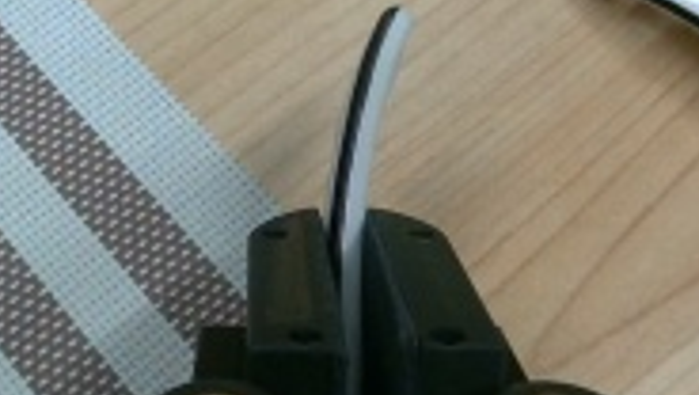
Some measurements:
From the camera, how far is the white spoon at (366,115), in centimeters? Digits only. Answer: 11.5
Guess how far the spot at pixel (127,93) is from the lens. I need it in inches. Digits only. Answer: 5.6
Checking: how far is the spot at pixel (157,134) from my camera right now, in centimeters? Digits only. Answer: 14.1
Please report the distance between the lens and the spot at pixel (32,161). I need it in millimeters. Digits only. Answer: 136
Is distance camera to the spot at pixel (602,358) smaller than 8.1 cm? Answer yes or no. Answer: No
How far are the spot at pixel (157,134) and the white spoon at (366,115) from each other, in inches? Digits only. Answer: 1.7
